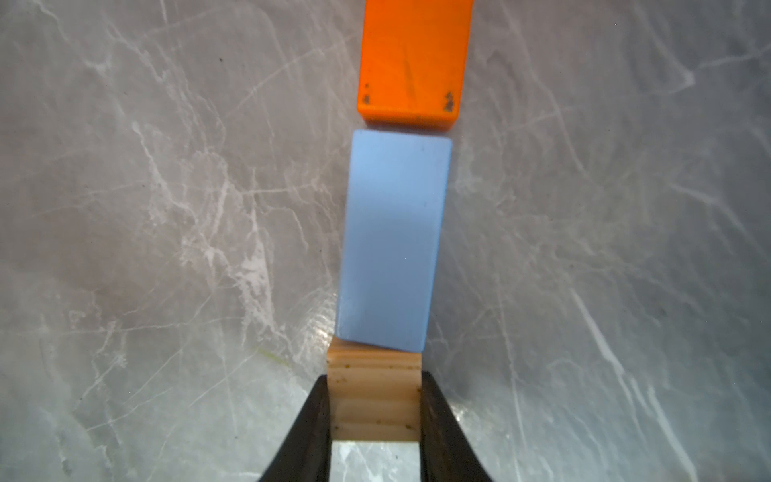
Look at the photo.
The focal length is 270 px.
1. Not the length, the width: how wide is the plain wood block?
About 2.9 centimeters across.
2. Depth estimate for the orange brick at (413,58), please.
7.3 centimeters.
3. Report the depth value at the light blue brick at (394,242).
Depth: 7.9 centimeters.
